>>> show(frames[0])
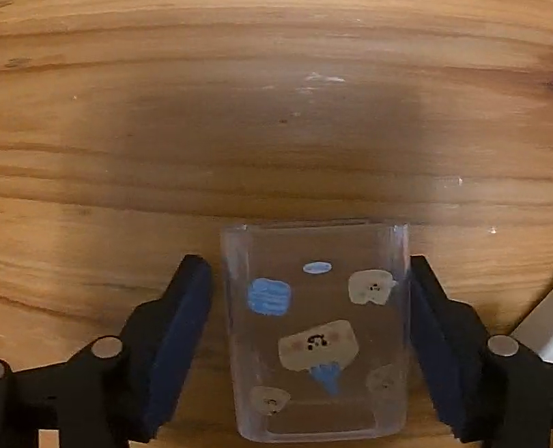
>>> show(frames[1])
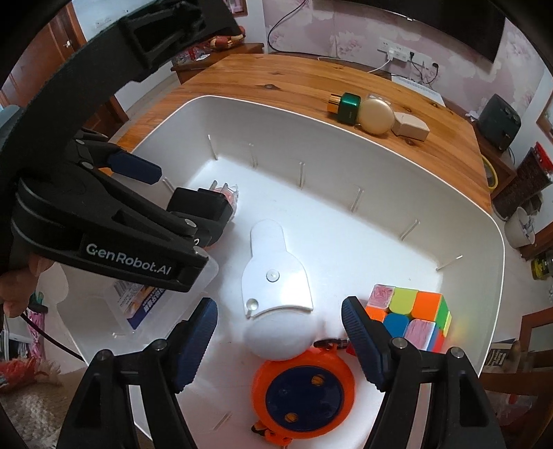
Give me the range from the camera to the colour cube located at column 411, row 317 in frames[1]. 9.9 cm.
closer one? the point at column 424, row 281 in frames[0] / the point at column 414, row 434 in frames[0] That would be the point at column 424, row 281 in frames[0].
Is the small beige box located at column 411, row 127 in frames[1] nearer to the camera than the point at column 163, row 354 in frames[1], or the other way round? The nearer one is the point at column 163, row 354 in frames[1].
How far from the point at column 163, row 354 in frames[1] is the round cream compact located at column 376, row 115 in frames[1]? Looks like 31.1 cm.
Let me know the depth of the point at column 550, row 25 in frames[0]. I'd say 11.2 cm.
